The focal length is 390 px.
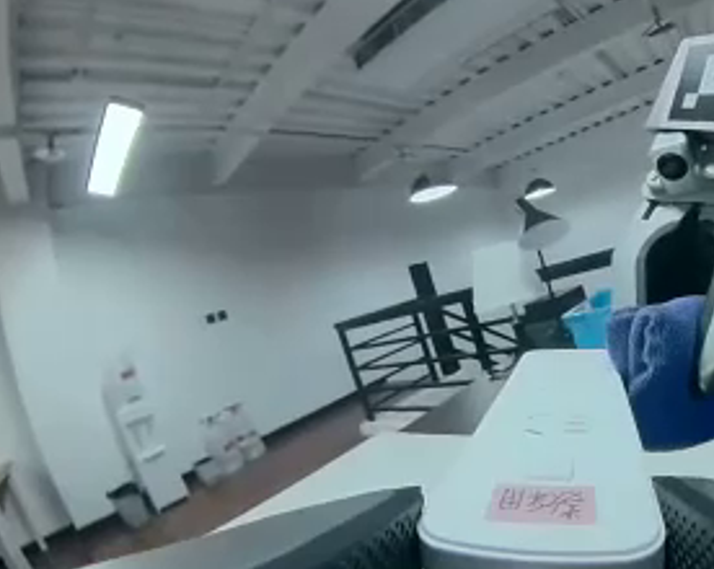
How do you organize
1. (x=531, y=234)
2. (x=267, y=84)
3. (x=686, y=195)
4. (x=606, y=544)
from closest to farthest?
(x=606, y=544)
(x=686, y=195)
(x=531, y=234)
(x=267, y=84)

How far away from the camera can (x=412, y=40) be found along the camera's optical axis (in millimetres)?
2383

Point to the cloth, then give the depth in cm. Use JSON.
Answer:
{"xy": [658, 386], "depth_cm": 12.9}

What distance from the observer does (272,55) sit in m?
2.806

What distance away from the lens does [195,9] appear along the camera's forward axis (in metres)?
2.173

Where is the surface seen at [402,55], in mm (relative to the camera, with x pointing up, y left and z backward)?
(1611, -221, -2564)

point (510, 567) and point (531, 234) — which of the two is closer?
point (510, 567)

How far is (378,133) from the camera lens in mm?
4466

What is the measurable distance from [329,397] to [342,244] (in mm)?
1750

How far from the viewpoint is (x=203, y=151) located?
4.052 metres

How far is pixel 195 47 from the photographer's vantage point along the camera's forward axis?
8.287ft

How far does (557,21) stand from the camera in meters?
2.605

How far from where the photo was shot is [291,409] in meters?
4.195

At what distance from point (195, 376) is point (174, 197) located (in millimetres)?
1729

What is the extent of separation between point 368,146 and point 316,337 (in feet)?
7.614

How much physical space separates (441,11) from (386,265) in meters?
3.238

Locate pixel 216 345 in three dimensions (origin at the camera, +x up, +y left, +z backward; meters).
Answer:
(-0.580, 1.387, -4.022)
